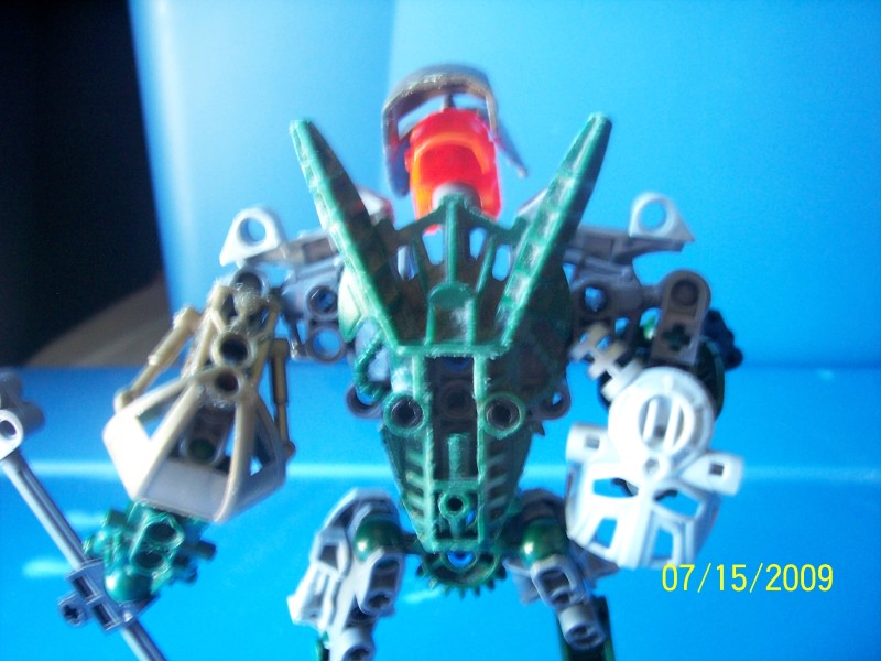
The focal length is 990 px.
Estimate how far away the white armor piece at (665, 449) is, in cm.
17.4
